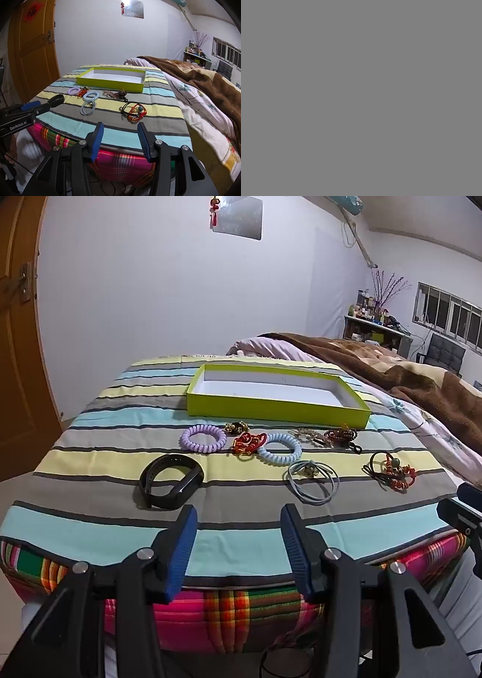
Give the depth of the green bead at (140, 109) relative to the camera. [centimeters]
The estimated depth of the green bead at (140, 109) from the camera is 22.4 cm.
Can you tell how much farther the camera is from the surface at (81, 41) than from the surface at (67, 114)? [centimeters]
Subtracting the depth of the surface at (67, 114) from that of the surface at (81, 41) gives 87.8 cm.
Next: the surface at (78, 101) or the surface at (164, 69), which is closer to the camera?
For the surface at (78, 101) versus the surface at (164, 69), closer to the camera is the surface at (78, 101).
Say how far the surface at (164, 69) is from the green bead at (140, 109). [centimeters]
Measured point to point, the surface at (164, 69) and the green bead at (140, 109) are 61.6 cm apart.
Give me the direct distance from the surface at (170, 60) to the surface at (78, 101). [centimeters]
The 3D distance between the surface at (170, 60) and the surface at (78, 101) comes to 103.0 cm.
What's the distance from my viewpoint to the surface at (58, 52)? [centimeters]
From the viewpoint of this photo, the surface at (58, 52) is 106.2 cm away.
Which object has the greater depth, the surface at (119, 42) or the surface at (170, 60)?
Of the surface at (119, 42) and the surface at (170, 60), the one with the larger depth is the surface at (119, 42).
